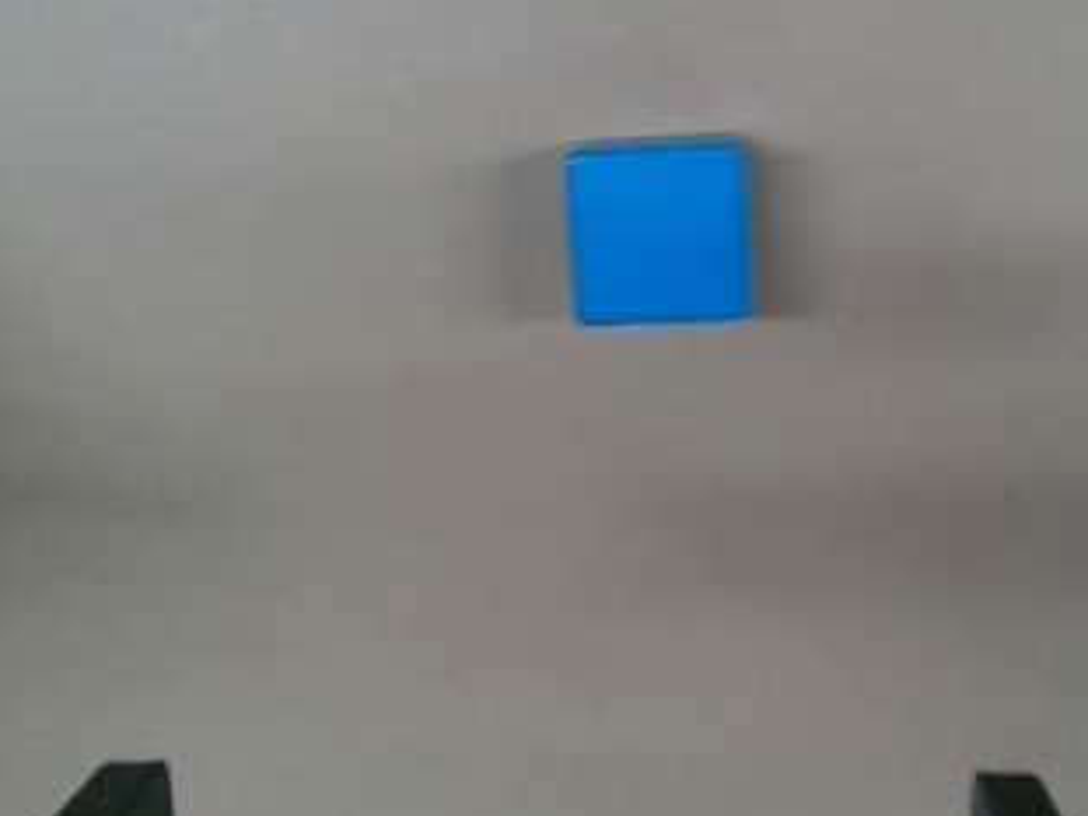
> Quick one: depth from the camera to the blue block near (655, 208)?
14.9 in
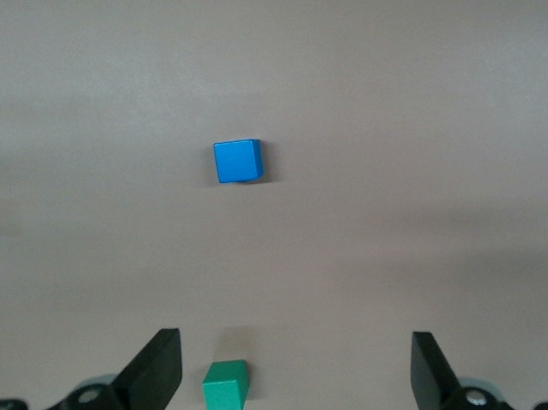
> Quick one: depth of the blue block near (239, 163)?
18.9 in
